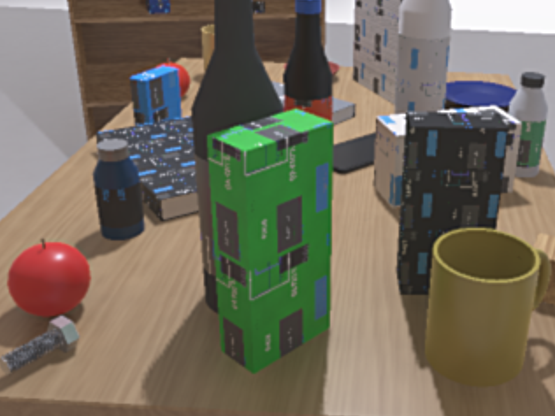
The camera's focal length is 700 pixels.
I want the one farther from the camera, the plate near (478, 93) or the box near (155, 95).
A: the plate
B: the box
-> A
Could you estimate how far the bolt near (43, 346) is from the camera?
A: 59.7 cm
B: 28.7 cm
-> A
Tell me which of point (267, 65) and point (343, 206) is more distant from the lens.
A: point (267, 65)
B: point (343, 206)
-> A
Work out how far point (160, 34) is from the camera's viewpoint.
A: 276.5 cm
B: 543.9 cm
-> A
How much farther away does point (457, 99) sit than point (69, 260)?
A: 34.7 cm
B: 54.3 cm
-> B
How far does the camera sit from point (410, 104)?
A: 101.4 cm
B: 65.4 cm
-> A
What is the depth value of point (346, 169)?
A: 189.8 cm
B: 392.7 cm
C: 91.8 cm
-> C
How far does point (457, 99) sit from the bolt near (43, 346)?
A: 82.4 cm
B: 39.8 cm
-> A
